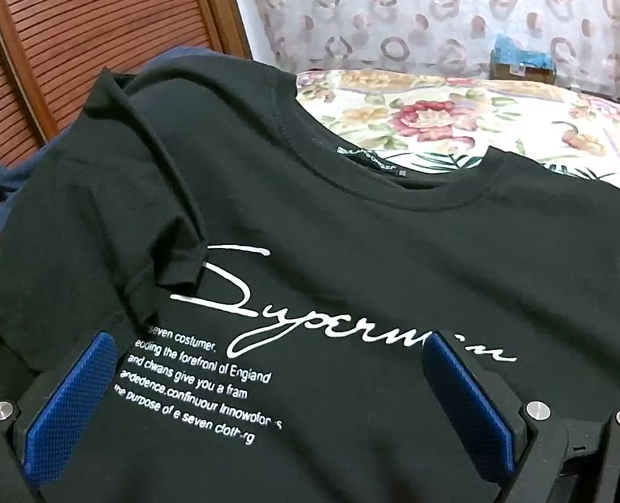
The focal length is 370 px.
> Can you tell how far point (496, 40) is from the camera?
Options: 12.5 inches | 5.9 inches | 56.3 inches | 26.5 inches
56.3 inches
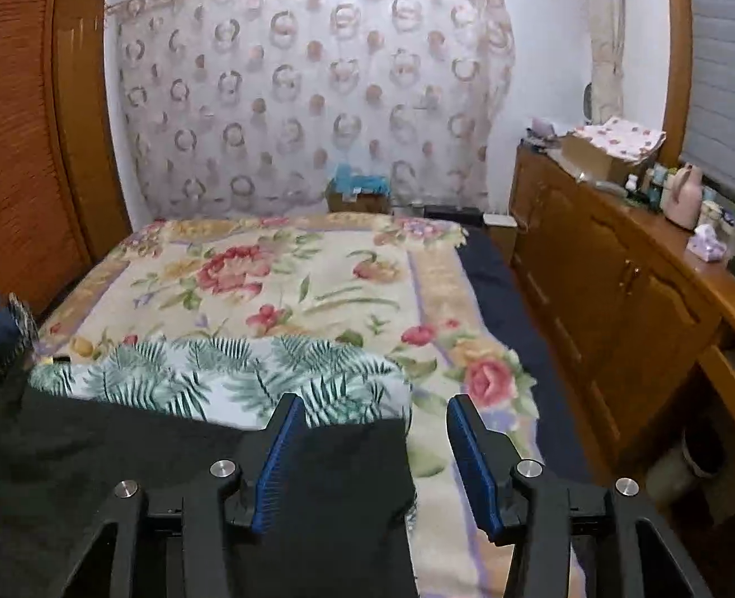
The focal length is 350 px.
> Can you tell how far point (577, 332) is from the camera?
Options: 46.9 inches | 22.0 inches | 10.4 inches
46.9 inches
